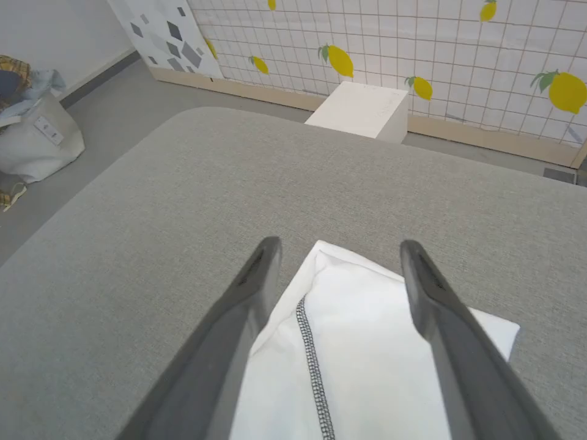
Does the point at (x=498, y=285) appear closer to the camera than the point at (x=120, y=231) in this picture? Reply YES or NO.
YES.
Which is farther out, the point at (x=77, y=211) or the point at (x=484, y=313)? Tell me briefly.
I think the point at (x=77, y=211).
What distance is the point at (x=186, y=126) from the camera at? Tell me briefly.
Approximately 0.557 metres.
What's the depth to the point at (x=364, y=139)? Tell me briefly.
Roughly 0.414 metres from the viewpoint.
